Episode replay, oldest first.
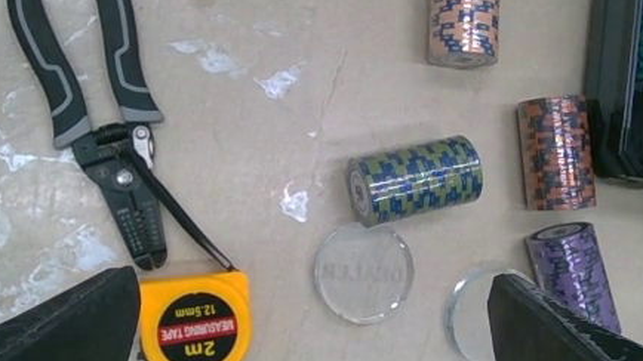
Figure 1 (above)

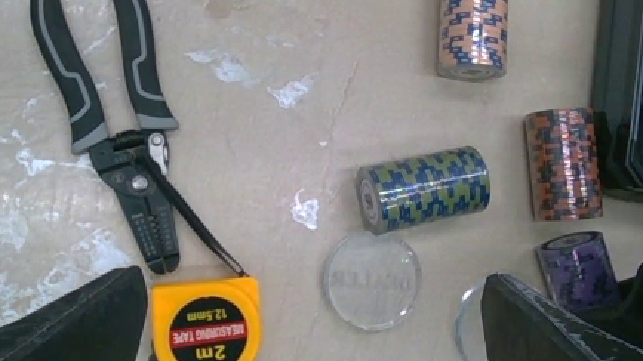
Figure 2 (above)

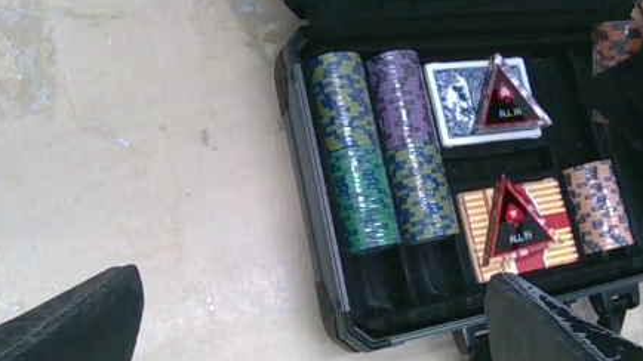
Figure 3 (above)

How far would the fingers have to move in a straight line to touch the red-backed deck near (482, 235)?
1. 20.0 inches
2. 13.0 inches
2.
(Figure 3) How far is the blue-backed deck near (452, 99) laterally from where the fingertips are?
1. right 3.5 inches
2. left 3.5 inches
1.
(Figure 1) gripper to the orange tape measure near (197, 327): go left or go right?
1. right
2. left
2.
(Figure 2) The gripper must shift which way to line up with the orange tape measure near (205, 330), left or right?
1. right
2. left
2.
